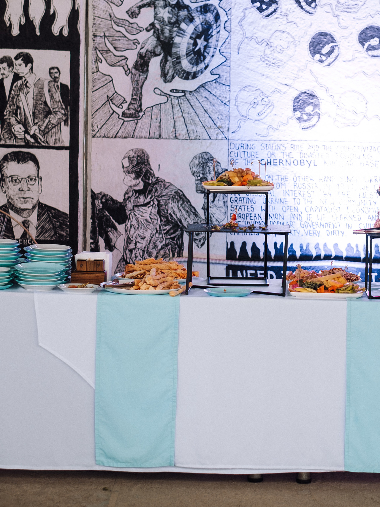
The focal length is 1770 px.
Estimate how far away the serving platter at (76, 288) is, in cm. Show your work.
Opposite edges: (58, 287), (99, 288)
True size ≈ 15.7 cm
Size in the image = √((99 − 58)² + (288 − 287)²) = 41 px
Distance = focal length × true size ÷ size in the image = 1770 × 15.7 ÷ 41 = 677.8 cm
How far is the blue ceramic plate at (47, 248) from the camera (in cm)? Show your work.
Opposite edges: (24, 248), (71, 250)
True size ≈ 18.7 cm
Size in the image = √((71 − 24)² + (250 − 248)²) = 47 px
Distance = focal length × true size ÷ size in the image = 1770 × 18.7 ÷ 47 = 704.2 cm
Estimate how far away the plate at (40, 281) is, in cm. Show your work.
Opposite edges: (15, 280), (65, 279)
True size ≈ 19.0 cm
Size in the image = √((65 − 15)² + (280 − 279)²) = 50 px
Distance = focal length × true size ÷ size in the image = 1770 × 19.0 ÷ 50 = 672.6 cm
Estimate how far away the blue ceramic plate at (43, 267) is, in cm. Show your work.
Opposite edges: (15, 268), (65, 268)
True size ≈ 18.9 cm
Size in the image = 65 − 15 = 50 px
Distance = focal length × true size ÷ size in the image = 1770 × 18.9 ÷ 50 = 669.1 cm
